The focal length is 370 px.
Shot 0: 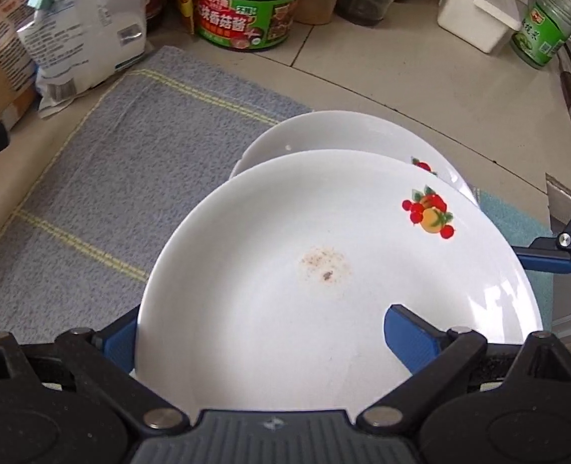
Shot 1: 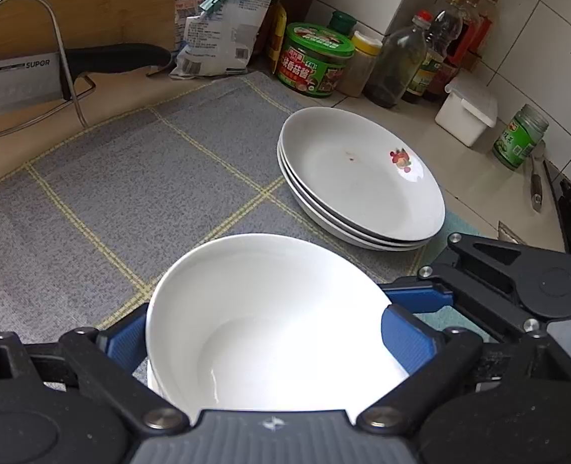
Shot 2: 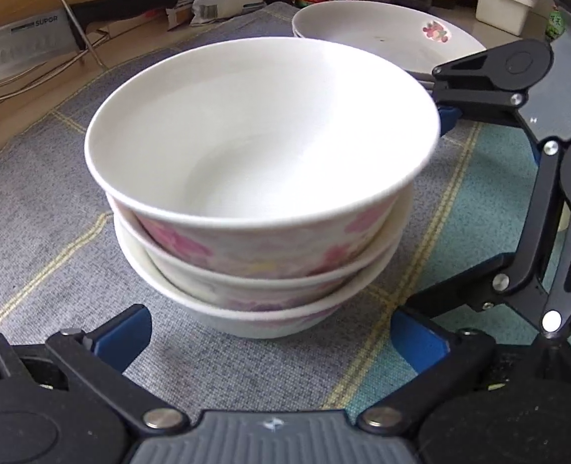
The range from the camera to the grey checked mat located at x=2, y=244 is 182 millimetres.
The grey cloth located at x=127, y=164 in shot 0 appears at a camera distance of 237 millimetres.
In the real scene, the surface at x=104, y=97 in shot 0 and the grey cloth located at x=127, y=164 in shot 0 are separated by 66 millimetres, point to point.
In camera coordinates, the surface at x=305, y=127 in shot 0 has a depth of 233 millimetres.
